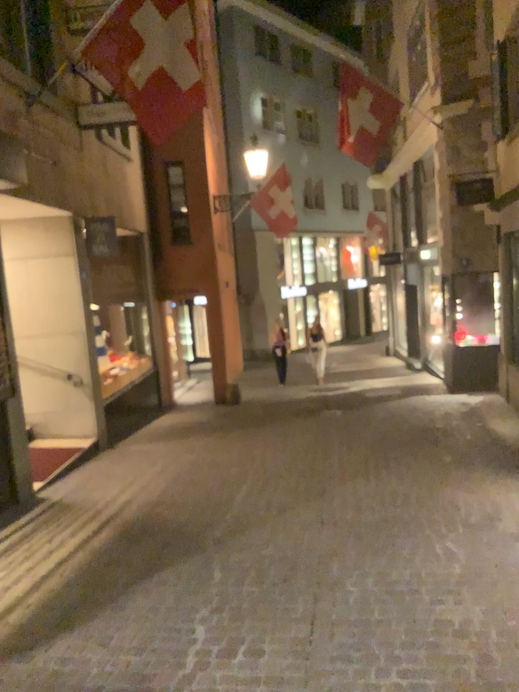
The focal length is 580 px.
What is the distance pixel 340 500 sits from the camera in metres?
4.95

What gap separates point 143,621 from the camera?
311 centimetres

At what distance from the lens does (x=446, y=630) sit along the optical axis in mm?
2850

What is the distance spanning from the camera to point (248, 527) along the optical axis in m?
4.47

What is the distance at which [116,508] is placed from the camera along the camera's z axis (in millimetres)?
4969

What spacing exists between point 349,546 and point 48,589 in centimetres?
194

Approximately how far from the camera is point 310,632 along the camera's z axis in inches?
114

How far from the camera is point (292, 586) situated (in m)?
3.41

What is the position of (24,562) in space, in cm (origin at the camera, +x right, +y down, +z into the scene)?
(-160, 153, 398)

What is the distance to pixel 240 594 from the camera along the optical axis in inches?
132

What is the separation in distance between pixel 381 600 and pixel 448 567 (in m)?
0.59

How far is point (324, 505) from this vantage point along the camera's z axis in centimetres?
485

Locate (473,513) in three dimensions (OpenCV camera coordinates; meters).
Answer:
(1.61, 1.31, 4.37)

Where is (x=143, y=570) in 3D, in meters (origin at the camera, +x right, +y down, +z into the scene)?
(-0.74, 1.50, 3.77)
